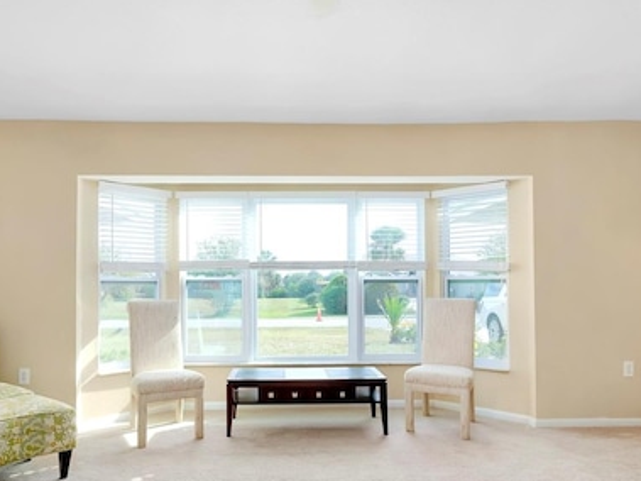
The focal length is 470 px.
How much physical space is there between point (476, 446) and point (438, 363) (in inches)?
31.5

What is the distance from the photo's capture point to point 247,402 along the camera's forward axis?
342cm

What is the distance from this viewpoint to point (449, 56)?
3.11m

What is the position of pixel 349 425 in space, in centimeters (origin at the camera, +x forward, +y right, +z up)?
(368, 23, -151)

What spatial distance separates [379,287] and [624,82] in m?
2.41

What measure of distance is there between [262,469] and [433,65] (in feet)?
9.20

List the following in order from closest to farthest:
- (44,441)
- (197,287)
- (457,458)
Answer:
(44,441) < (457,458) < (197,287)

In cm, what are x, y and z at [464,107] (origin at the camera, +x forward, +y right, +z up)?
(378, 109, 100)

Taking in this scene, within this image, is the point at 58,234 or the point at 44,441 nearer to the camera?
the point at 44,441

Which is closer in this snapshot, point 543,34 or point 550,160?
point 543,34

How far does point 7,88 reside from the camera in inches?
129

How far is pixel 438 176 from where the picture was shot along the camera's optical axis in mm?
4072

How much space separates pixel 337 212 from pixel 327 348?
131cm

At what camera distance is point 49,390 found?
3.50m

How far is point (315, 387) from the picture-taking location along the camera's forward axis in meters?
3.42

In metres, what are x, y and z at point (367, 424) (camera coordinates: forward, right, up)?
(3.73, 0.38, -1.52)

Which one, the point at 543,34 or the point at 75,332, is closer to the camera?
the point at 543,34

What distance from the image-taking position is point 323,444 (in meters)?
3.28

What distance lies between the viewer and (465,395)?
347 centimetres

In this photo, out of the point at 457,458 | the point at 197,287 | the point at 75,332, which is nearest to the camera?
the point at 457,458

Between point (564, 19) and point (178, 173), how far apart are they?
281 cm

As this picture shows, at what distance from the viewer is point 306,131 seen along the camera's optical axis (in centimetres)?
398

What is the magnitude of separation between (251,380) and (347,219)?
1.86m
